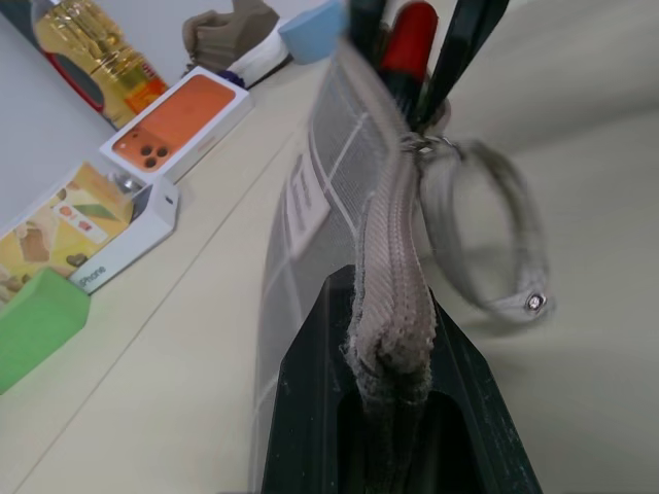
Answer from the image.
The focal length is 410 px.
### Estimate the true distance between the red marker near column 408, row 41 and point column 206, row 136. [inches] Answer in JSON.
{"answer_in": 16.4}

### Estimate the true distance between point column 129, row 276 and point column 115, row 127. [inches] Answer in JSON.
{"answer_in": 13.7}

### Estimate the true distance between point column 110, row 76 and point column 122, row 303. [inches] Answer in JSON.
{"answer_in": 15.0}

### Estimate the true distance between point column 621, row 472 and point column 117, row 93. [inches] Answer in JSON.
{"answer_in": 25.8}

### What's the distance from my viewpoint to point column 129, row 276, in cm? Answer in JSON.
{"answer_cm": 37.4}

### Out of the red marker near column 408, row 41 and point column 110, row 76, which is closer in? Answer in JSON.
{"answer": "red marker near column 408, row 41"}

